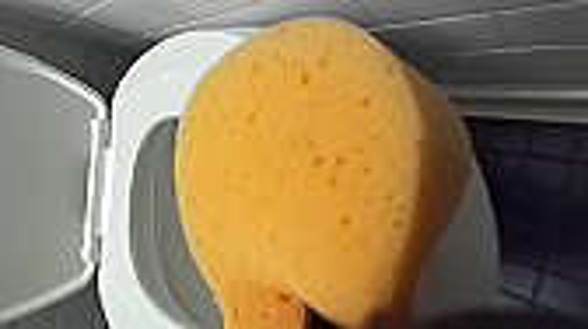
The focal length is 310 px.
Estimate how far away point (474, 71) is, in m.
0.36
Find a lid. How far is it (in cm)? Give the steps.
Position in the image: (54, 138)
Endpoints: (54, 71), (54, 299)
Span in the image = 299 - 71 = 228 px
Physical span ≈ 31.2 cm
Distance = focal length * physical span / span in the image = 310 * 31.2 / 228 = 42.4 cm
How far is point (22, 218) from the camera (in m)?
0.40
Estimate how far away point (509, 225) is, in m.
0.47
